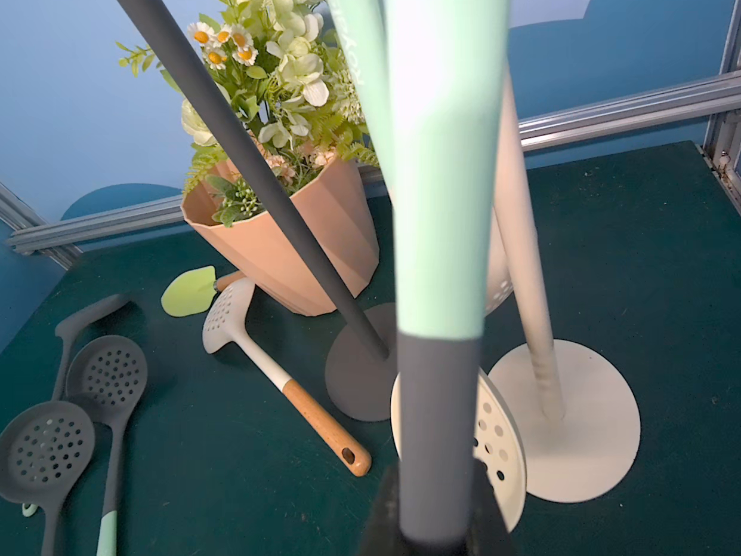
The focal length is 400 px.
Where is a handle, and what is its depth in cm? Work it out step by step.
Position in the image: (350, 451)
Edge pixels: (284, 386), (368, 470)
Span in the image = sqrt((368 - 284)**2 + (470 - 386)**2) = 119 px
Actual span ~ 12.4 cm
Depth = focal length * actual span / span in the image = 400 * 12.4 / 119 = 41.7 cm
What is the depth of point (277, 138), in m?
0.371
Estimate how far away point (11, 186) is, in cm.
73.3
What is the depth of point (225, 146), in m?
0.262
